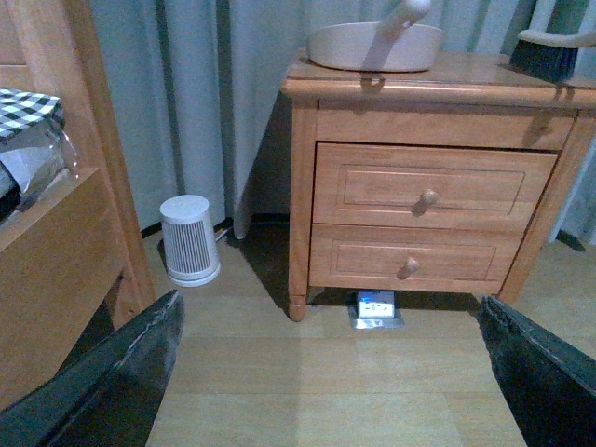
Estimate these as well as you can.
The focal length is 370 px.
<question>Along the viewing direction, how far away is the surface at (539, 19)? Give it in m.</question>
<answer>0.695 meters</answer>
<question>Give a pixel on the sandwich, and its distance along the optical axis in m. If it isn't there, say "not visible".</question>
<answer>not visible</answer>
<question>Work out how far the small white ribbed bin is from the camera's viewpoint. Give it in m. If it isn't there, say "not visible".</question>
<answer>0.832 meters</answer>
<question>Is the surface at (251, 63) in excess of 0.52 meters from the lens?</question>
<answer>yep</answer>
